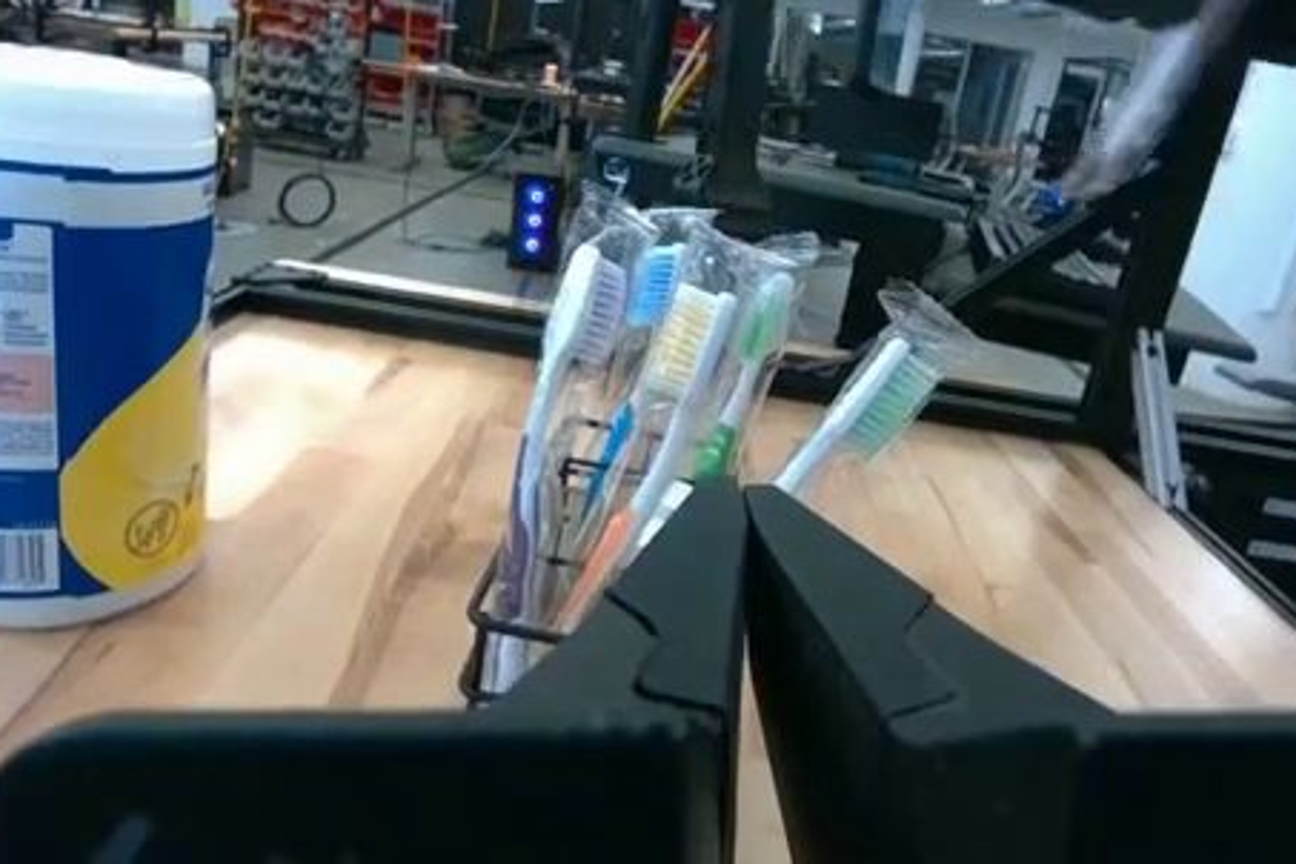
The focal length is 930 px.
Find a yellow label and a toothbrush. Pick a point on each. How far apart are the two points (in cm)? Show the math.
Yellow label: pixel (130, 479), depth ≈ 35.8 cm
Toothbrush: pixel (768, 321), depth ≈ 25.8 cm
Difference across the image ≈ 24.3 cm
Depth difference = 35.8 − 25.8 = 10.0 cm
Total distance = √(difference across the image² + depth difference²) = √(24.3² + 10.0²) = 26.3 cm
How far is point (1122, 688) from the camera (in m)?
0.439
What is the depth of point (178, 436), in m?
0.373
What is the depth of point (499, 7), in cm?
441.1
